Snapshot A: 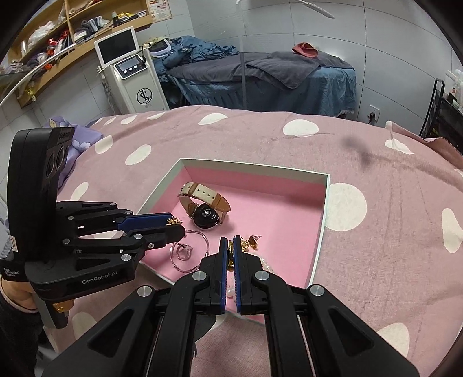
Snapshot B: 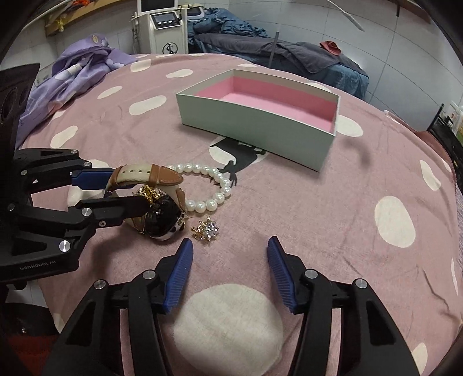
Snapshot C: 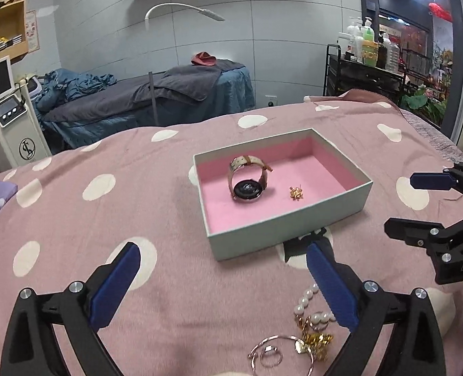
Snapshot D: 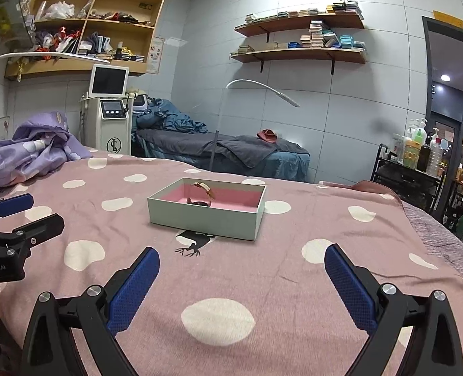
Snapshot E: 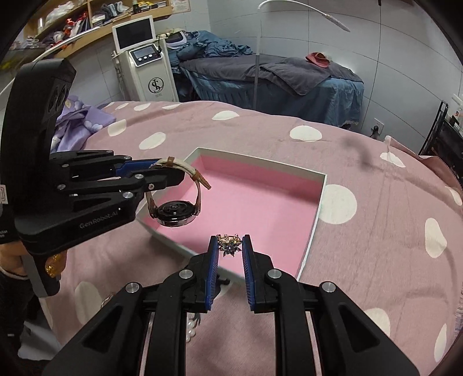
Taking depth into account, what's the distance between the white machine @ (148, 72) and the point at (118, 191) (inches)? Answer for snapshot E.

55.9 inches.

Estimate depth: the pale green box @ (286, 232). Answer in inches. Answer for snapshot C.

8.2 inches.

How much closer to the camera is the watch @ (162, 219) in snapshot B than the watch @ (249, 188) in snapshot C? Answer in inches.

6.4 inches.

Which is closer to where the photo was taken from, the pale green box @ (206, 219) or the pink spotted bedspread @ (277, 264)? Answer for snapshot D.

The pink spotted bedspread.

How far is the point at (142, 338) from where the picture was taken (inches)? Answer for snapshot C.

5.4 inches.

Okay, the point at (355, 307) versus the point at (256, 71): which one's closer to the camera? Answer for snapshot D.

The point at (355, 307).

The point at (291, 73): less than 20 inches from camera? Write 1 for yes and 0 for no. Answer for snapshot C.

0

